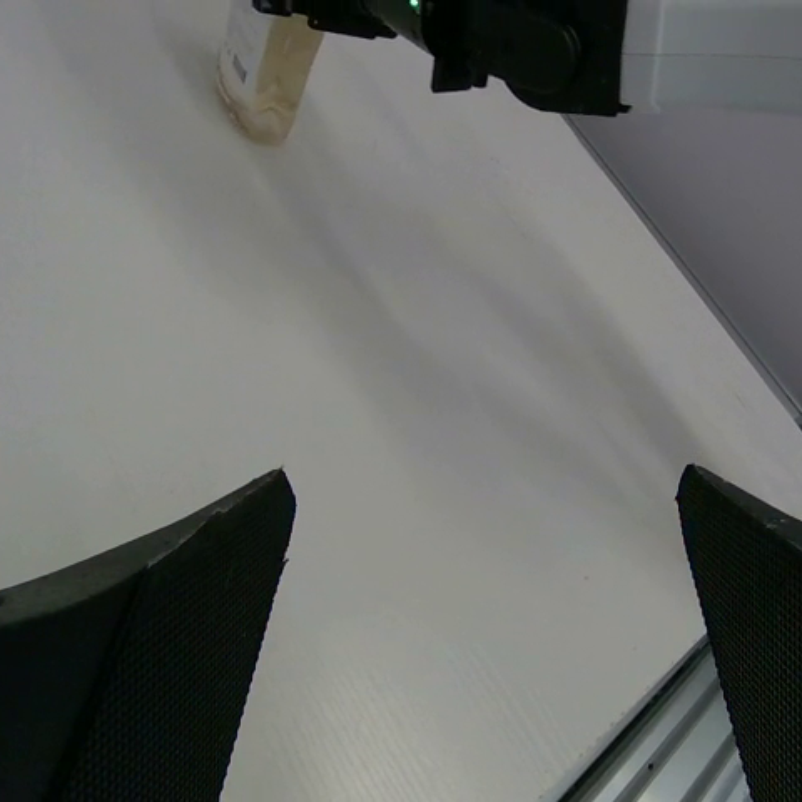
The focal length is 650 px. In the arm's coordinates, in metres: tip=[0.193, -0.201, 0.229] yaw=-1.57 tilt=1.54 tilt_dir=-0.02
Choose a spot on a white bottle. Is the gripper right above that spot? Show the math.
White bottle: at (269, 50)
Going straight down, the gripper lands at: (256, 698)
Error right in the picture ≈ -0.093 m
Error up in the picture ≈ 0.393 m
Picture right, in the arm's axes = (cos(yaw), sin(yaw)) = (cos(-1.57), sin(-1.57)) = (0.001, -1.000)
Picture up, in the arm's axes = (-sin(yaw), cos(yaw)) = (1.000, 0.001)
Move = error right × picture right + error up × picture up = -0.093 × (0.001, -1.000) + 0.393 × (1.000, 0.001) = (0.393, 0.093) m
New position = tip + move = (0.193, -0.201) + (0.393, 0.093) = (0.586, -0.108) m
Distance to move = √(0.393² + 0.093²) = 0.404 m
Lined up (within 0.02 m)? 0.404 ≥ 0.02, so no
